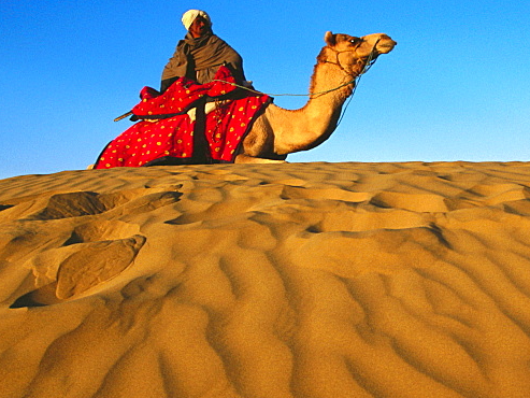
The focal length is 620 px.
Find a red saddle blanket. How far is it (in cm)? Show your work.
Pixel: (178, 127)
Edges: (99, 155), (269, 97)
Size in the image = sqrt((269 - 99)**2 + (155 - 97)**2) = 180 px
Physical size ~ 135.0 cm
Distance from the camera = focal length * physical size / size in the image = 620 * 135.0 / 180 = 465.0 cm
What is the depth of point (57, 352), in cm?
164.7
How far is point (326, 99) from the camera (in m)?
4.560
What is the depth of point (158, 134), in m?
4.630
